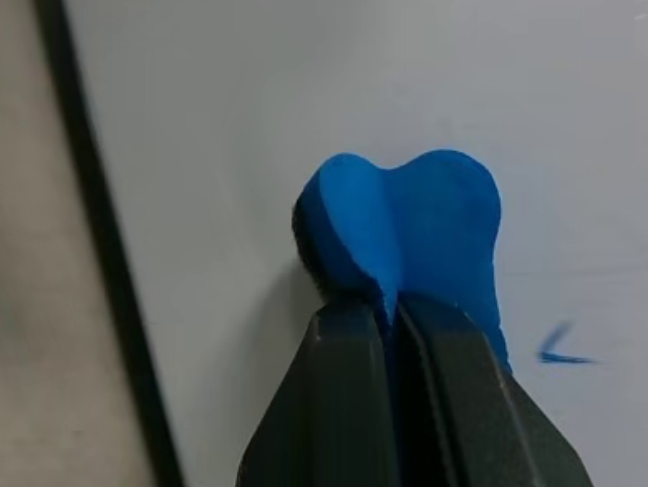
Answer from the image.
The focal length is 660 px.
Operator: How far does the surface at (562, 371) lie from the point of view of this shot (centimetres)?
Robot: 10.8cm
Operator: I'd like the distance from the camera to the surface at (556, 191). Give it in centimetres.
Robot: 11.7cm
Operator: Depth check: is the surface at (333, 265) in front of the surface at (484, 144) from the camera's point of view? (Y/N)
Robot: Y
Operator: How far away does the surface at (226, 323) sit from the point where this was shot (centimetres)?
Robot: 11.1cm
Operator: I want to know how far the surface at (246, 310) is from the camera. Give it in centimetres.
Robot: 11.1cm
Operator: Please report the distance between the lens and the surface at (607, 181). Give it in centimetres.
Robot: 11.5cm
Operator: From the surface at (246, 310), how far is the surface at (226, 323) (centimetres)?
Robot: 0.4cm
